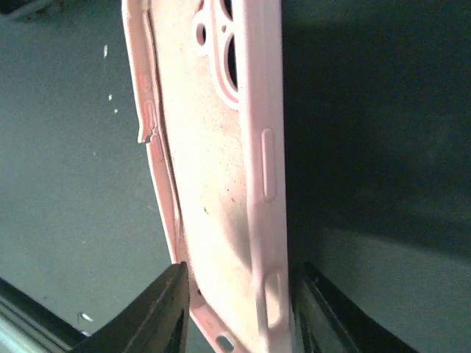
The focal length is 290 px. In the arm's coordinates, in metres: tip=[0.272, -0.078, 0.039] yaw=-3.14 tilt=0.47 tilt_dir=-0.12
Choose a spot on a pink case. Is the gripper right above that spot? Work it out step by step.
Pink case: at (211, 134)
Spot straight below the gripper: (251, 262)
Gap right in the picture ~ -0.019 m
Gap up in the picture ~ 0.043 m
Picture right, in the arm's axes = (cos(yaw), sin(yaw)) = (cos(-3.14), sin(-3.14)) = (-1.000, -0.002)
Picture up, in the arm's axes = (-sin(yaw), cos(yaw)) = (0.002, -1.000)
Move = gap right * picture right + gap up * picture up = -0.019 * (-1.000, -0.002) + 0.043 * (0.002, -1.000) = (0.019, -0.043) m
New position = tip + move = (0.272, -0.078) + (0.019, -0.043) = (0.291, -0.121) m
Length of the move = sqrt(0.019**2 + (-0.043)**2) = 0.047 m
Lined up (within 0.02 m)? 0.047 >= 0.02, so no
